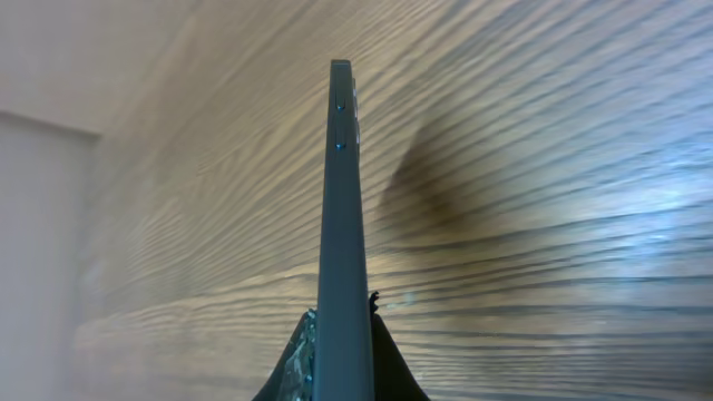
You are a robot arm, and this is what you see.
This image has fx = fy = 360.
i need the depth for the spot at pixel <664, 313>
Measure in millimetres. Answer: Estimated at 119 mm.
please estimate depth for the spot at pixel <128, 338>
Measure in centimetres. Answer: The depth is 46.7 cm.
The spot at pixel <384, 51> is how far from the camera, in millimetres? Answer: It's about 225 mm away.
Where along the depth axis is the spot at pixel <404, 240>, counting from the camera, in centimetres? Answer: The spot at pixel <404, 240> sits about 19.4 cm away.
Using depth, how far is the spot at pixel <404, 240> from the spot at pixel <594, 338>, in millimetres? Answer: Approximately 92 mm.
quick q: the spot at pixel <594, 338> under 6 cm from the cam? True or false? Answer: false
